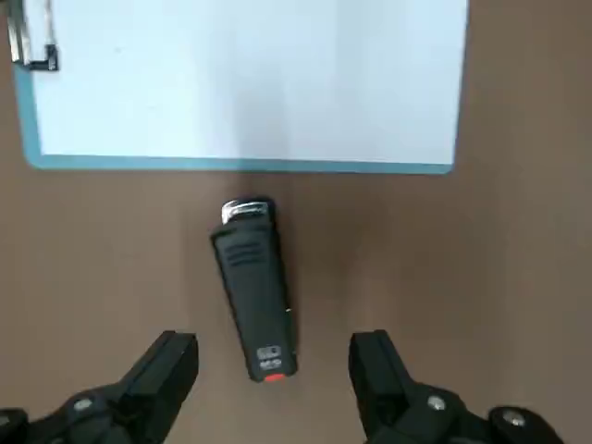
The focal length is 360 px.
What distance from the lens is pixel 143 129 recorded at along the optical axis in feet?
0.816

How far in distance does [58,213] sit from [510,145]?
345 millimetres

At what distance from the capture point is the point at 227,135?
256 mm

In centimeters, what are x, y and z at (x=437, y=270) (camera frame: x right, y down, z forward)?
(11.5, 3.7, 29.4)

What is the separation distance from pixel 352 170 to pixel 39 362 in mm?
283

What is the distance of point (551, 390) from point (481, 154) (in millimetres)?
233

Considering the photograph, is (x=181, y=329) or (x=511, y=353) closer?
(x=181, y=329)

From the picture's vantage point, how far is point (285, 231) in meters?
0.275

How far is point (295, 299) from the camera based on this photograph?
11.27 inches

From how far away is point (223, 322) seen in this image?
283 mm

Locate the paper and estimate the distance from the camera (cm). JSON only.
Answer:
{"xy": [246, 79], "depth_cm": 25.0}

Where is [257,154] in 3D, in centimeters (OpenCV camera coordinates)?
(-3.0, -5.2, 26.1)

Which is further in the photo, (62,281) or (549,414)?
(549,414)

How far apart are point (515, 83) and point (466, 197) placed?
9.3 cm

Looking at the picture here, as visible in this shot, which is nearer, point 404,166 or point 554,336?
point 404,166

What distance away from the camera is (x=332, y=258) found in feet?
0.928

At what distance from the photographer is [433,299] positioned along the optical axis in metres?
0.299

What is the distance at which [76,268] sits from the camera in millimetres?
264
